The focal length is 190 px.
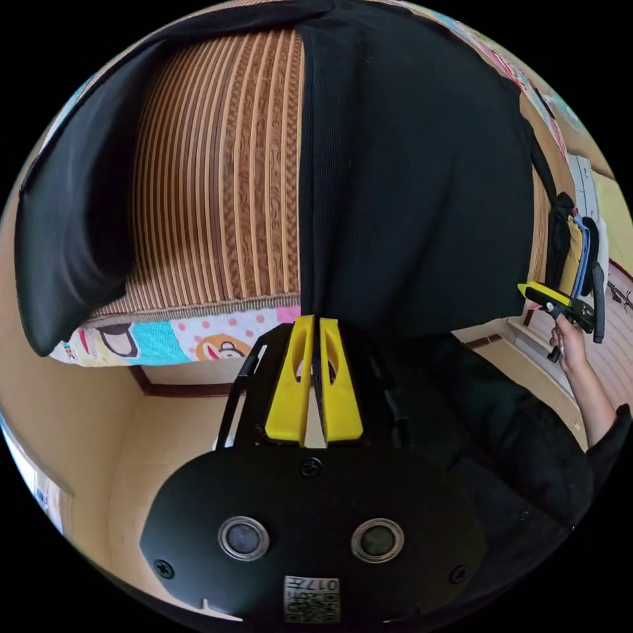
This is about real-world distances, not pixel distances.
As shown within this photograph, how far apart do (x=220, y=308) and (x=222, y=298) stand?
0.41 inches

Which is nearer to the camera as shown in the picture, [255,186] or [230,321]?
[255,186]

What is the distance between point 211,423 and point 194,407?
0.471ft

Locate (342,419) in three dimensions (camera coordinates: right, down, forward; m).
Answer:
(0.009, 0.037, 0.066)

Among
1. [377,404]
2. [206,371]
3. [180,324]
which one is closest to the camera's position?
[377,404]

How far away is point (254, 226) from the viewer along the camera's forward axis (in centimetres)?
13.0

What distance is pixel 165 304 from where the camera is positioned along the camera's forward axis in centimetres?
13.5

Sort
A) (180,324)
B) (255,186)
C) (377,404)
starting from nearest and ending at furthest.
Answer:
(377,404) → (255,186) → (180,324)

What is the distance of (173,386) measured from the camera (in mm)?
849

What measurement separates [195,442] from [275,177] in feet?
3.427

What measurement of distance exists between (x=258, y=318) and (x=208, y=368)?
87.7cm

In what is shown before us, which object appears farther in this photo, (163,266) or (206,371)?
(206,371)

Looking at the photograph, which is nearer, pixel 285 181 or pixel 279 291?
pixel 285 181

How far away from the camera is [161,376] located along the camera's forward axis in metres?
0.804

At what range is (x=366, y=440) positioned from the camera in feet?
0.194

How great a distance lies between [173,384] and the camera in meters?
0.853

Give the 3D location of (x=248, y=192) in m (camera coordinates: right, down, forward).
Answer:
(-0.054, -0.100, 0.117)

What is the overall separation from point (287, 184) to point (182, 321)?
151mm

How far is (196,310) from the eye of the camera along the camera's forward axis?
0.479ft

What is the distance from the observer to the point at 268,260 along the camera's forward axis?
5.72 inches

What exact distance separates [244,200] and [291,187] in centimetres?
3.8

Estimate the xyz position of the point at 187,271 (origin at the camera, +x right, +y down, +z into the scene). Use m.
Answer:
(-0.110, -0.043, 0.129)

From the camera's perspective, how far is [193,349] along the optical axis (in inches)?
6.49
